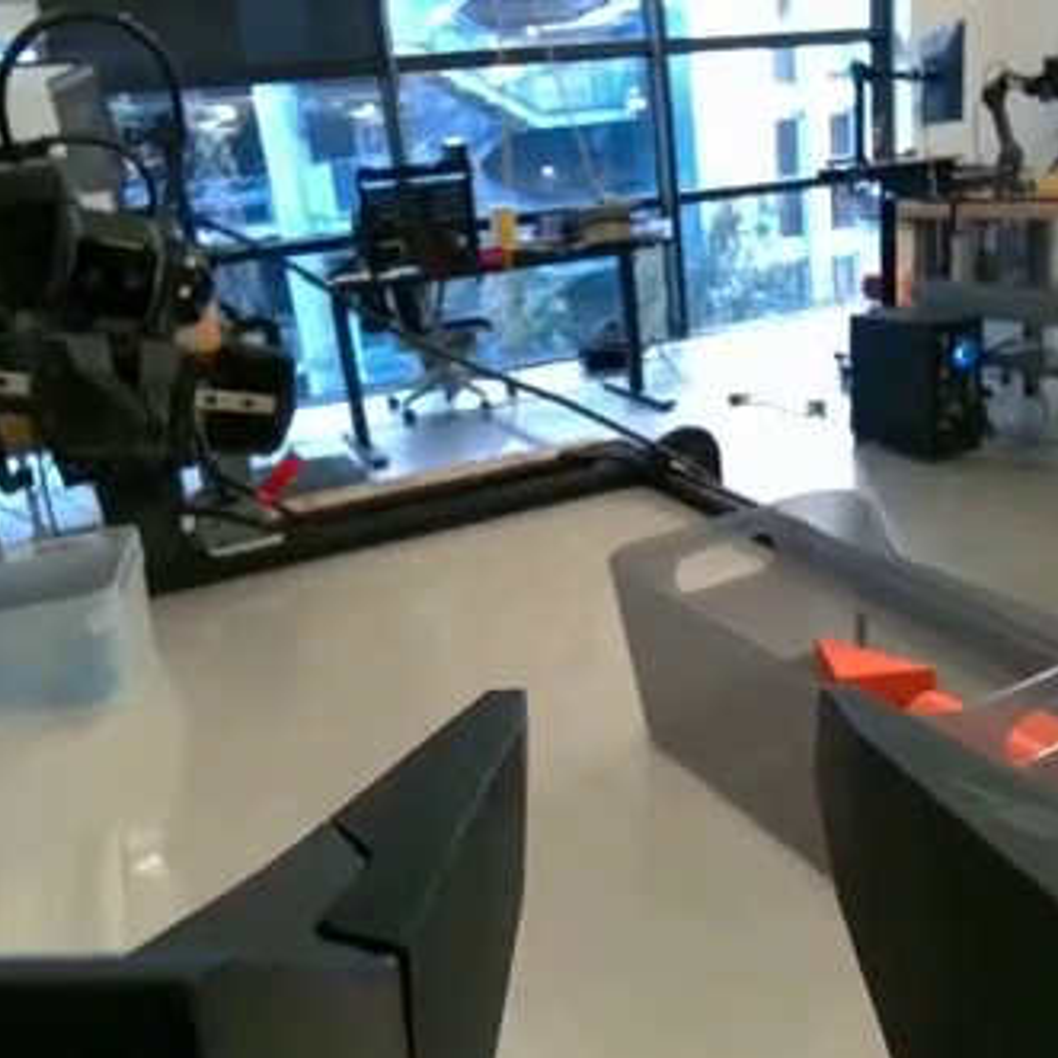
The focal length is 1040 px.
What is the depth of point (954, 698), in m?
0.413
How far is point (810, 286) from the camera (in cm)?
471.4
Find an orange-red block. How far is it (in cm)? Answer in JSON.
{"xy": [848, 660], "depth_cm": 44.2}
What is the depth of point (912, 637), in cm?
49.6
